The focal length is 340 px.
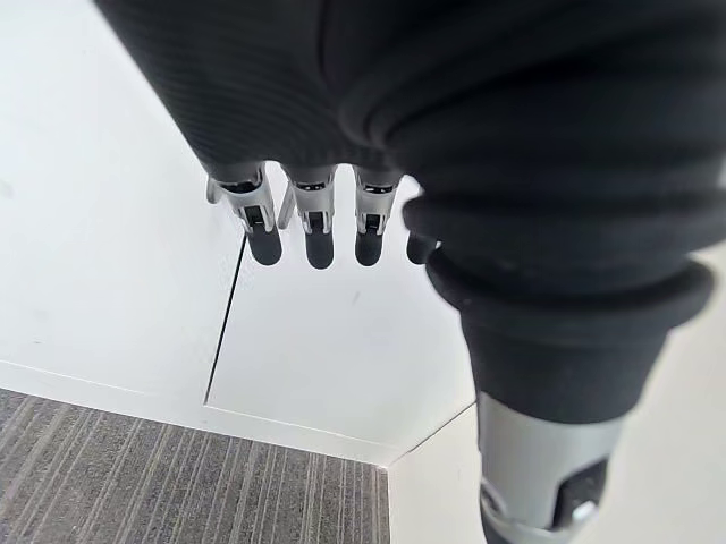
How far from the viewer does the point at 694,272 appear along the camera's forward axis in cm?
5.9

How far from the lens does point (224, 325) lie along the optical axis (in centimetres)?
48.5

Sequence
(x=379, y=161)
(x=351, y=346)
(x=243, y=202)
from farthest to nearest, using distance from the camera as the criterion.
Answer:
(x=351, y=346) > (x=243, y=202) > (x=379, y=161)

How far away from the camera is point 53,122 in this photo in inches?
12.54

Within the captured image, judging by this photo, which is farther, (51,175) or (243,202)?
(51,175)

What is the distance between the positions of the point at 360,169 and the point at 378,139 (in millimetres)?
69

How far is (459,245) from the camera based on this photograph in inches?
2.52

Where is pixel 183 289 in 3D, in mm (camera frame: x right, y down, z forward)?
(-245, 12, 447)

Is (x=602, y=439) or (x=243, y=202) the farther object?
(x=243, y=202)

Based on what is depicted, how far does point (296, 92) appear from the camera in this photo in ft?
0.218

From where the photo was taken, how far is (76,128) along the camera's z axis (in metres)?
0.322

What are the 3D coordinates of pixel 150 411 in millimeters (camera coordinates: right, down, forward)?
(-415, 246, 643)

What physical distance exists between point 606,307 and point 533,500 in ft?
0.133

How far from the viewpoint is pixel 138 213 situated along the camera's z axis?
378mm

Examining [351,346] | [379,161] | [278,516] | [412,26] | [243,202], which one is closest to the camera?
[412,26]

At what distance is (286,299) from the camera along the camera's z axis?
17.40 inches

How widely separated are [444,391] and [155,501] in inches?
20.33

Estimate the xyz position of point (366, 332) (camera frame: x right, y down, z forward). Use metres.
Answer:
(-0.008, 0.071, 0.469)

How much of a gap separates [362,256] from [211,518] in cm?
63.6

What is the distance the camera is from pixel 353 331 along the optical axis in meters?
0.470

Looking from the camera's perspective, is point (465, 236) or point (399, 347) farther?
point (399, 347)

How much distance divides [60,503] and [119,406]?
0.521 feet

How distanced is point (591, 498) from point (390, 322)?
0.388 meters
